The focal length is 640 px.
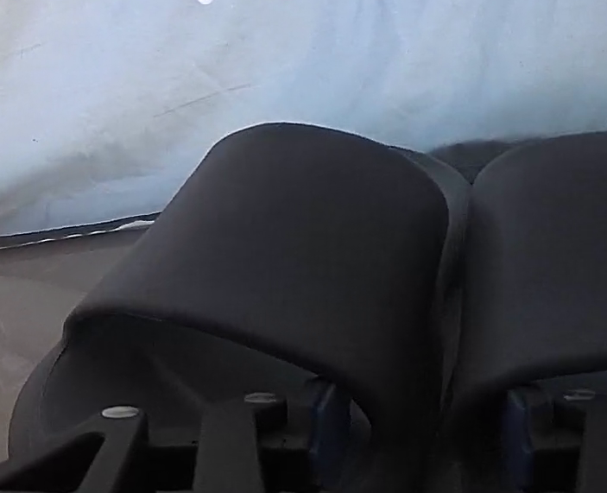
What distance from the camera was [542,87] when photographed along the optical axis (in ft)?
1.101

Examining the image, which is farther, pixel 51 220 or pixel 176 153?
pixel 51 220

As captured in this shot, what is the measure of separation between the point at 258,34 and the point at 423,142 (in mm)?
113

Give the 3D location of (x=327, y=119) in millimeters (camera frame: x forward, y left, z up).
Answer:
(361, -13, 71)

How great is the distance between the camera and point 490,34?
1.067ft

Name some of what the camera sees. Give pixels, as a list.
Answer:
- dark grey slides (448, 273)

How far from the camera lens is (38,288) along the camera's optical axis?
37.2cm

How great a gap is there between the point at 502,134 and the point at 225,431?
0.309m

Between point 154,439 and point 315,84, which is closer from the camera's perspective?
point 154,439

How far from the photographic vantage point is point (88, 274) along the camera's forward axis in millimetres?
375

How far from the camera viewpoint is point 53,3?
0.352 meters

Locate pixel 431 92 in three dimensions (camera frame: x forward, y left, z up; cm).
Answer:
(34.8, -7.0, 8.5)

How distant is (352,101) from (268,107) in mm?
48

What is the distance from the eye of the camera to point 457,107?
0.352 metres

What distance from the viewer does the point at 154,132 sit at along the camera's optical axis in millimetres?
379

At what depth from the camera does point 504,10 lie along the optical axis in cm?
31.6

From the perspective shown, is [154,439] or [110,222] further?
[110,222]

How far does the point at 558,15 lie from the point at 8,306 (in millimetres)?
356
